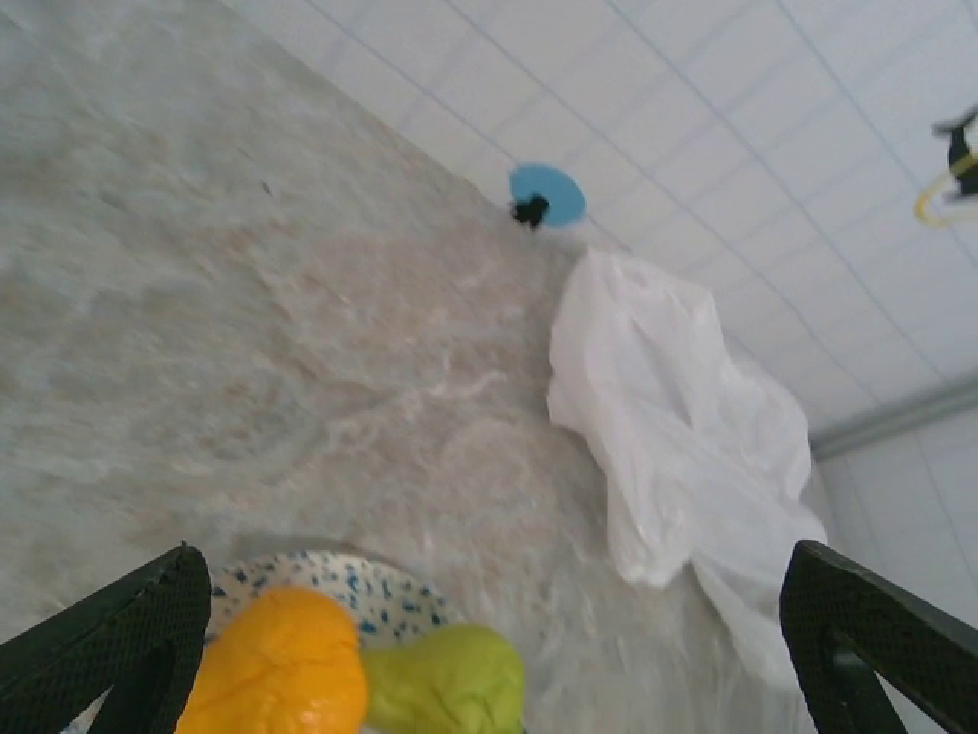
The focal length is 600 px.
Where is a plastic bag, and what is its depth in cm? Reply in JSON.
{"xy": [697, 439], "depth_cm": 61.7}
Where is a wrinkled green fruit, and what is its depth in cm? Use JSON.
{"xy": [453, 681], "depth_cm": 25.6}
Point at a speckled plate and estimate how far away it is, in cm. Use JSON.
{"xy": [395, 610], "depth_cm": 31.0}
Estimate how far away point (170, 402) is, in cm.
29.0
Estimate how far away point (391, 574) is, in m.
0.313
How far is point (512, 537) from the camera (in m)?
0.401
